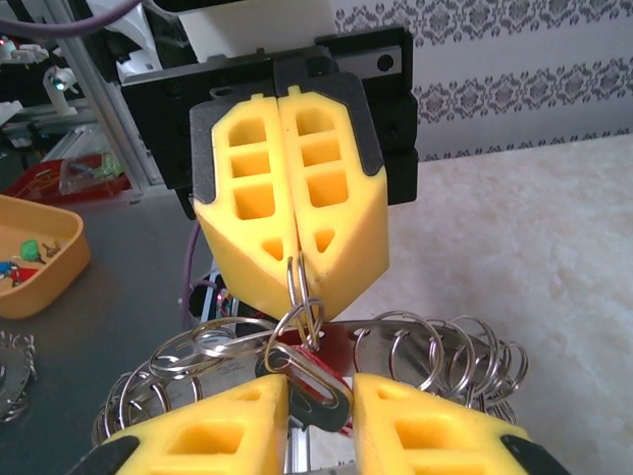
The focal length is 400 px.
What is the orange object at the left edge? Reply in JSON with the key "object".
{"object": "tray"}
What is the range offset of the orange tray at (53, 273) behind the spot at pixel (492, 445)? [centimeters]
Approx. 46.4 cm.
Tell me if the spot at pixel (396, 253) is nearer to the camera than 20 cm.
Nope.
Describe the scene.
Yellow and black gripper fingers come together around some metal rings and a clip, with many more silver rings spread around a shiny metal piece behind them. An orange container of small colorful items sits on a dark surface at the left. On the right is a pale, marbled surface, with a grey and white patterned backdrop behind it.
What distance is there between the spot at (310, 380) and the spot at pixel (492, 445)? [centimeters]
Approx. 4.7 cm.
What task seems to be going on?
Robot grippers seem to be handling small metal rings and clips, perhaps hooking or unhooking one from another.
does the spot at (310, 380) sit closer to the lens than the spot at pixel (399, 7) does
Yep.
